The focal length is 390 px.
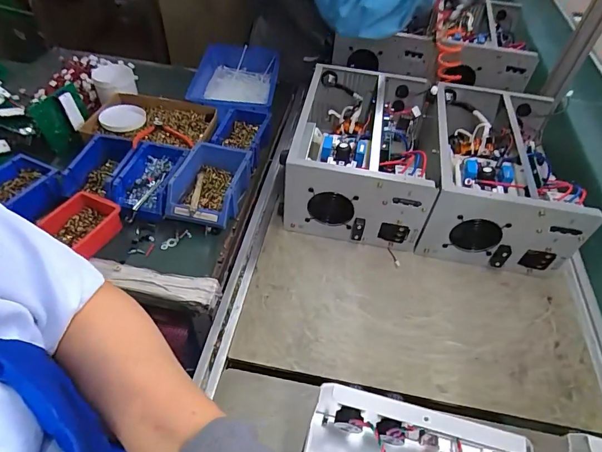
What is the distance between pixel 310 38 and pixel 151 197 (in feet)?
2.000

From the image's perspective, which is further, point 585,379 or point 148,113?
point 148,113

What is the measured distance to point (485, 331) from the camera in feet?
2.265

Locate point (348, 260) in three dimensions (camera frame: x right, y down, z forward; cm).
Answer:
(9.2, 6.8, 77.4)

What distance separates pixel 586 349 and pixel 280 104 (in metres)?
0.954

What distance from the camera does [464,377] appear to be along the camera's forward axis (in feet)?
2.072

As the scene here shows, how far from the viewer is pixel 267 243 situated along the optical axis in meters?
0.795

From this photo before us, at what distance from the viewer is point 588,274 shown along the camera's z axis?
791mm

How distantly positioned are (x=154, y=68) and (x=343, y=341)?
0.964 metres

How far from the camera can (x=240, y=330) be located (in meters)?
0.649

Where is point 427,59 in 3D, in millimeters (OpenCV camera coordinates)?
(334, -438, 1038)

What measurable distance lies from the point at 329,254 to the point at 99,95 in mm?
696

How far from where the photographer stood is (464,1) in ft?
2.629

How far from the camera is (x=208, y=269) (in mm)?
714

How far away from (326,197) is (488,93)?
1.542ft

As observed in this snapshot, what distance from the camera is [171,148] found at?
2.744ft

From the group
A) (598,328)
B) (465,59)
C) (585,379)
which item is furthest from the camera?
(465,59)

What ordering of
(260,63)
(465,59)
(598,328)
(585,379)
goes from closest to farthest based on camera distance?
(585,379)
(598,328)
(465,59)
(260,63)

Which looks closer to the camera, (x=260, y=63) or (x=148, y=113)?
(x=148, y=113)

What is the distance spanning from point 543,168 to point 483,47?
0.445 metres

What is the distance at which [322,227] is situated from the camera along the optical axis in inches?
30.81

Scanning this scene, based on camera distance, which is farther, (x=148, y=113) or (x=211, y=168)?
(x=148, y=113)

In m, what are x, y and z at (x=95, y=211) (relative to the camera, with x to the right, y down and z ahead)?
(-0.397, -0.028, 0.760)
